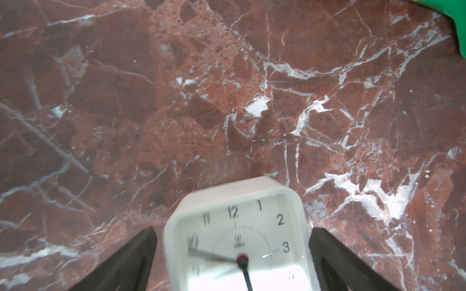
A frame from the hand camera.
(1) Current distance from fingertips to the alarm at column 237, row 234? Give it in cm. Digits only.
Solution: 0.7
